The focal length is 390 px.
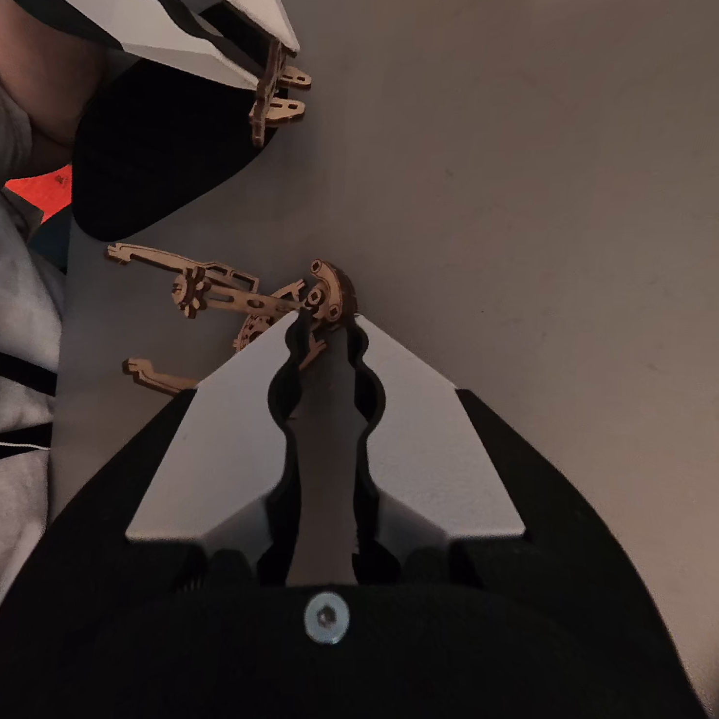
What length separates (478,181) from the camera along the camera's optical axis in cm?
17.4

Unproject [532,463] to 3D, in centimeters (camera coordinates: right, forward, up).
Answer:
(3.3, 7.9, -2.0)

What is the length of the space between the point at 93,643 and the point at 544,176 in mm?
193

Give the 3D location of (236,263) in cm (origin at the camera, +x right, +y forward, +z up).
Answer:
(-7.2, 22.0, 5.6)

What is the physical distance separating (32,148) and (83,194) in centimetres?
12.2

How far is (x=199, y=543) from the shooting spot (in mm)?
62

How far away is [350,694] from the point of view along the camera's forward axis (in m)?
0.045

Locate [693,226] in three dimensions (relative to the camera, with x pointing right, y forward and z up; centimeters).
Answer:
(11.5, 14.2, 4.6)

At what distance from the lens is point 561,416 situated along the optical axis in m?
0.148

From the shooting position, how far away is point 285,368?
101mm

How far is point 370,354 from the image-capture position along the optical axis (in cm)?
10.7

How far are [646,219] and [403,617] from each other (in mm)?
160

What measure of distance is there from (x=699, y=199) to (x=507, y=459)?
132 mm

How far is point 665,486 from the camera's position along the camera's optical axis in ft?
0.439

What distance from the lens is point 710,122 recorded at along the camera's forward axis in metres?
0.145

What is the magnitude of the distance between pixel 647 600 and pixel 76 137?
15.56 inches

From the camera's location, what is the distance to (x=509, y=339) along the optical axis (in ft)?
0.520
